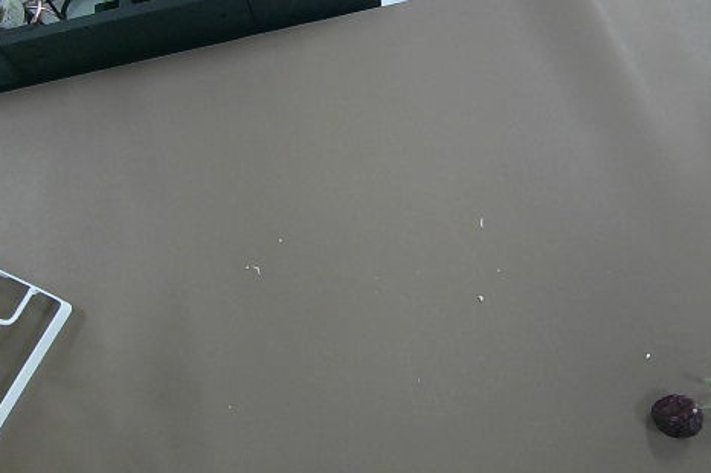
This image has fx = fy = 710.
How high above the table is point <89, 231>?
Its height is 0.0 cm.
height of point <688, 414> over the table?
It's 2.1 cm up.
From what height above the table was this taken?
The camera is at 49.8 cm.
